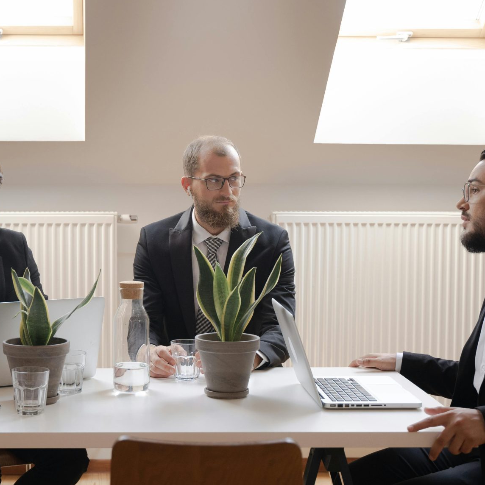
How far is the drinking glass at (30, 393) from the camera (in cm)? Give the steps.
Endpoints: (30, 366), (30, 415)
Physical span ~ 10.7 cm
Span in pixels = 415 - 366 = 49 px
Focal length ~ 740 px
Distance from the camera = focal length * physical span / span in pixels = 740 * 10.7 / 49 = 161.6 cm
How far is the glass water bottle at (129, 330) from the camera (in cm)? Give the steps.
Endpoints: (132, 280), (131, 394)
Physical span ~ 29.4 cm
Span in pixels = sqrt((132 - 131)**2 + (394 - 280)**2) = 114 px
Distance from the camera = focal length * physical span / span in pixels = 740 * 29.4 / 114 = 190.8 cm
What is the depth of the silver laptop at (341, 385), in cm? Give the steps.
Endpoints: (272, 304), (422, 404)
Physical span ~ 42.7 cm
Span in pixels = sqrt((422 - 272)**2 + (404 - 304)**2) = 180 px
Distance from the camera = focal length * physical span / span in pixels = 740 * 42.7 / 180 = 175.5 cm
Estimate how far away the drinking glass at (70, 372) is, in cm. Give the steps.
Endpoints: (75, 350), (69, 394)
Physical span ~ 11.0 cm
Span in pixels = sqrt((75 - 69)**2 + (394 - 350)**2) = 44 px
Distance from the camera = focal length * physical span / span in pixels = 740 * 11.0 / 44 = 185.0 cm
